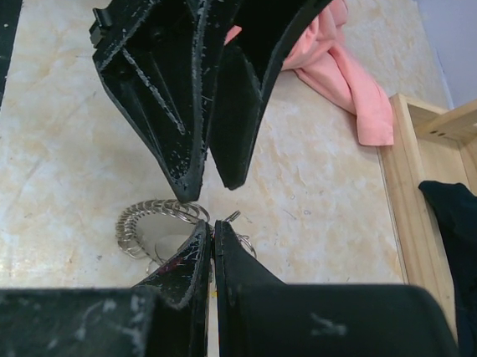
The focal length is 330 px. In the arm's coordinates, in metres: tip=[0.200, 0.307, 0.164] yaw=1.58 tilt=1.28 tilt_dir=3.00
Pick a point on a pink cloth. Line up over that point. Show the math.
Pink cloth: pixel (319, 58)
Where the gripper would land: (132, 266)
Error right in the image ≈ 0.202 m
Error up in the image ≈ 0.273 m
Image right, in the arm's axes = (cos(yaw), sin(yaw)) = (cos(1.58), sin(1.58)) = (-0.009, 1.000)
Image up, in the arm's axes = (-sin(yaw), cos(yaw)) = (-1.000, -0.009)
Move = error right * image right + error up * image up = 0.202 * (-0.009, 1.000) + 0.273 * (-1.000, -0.009) = (-0.275, 0.200) m
New position = tip + move = (0.200, 0.307) + (-0.275, 0.200) = (-0.075, 0.507) m
Distance to move = sqrt((-0.275)^2 + 0.200^2) = 0.340 m
Already lined up (within 0.02 m)? 0.340 >= 0.02, so no
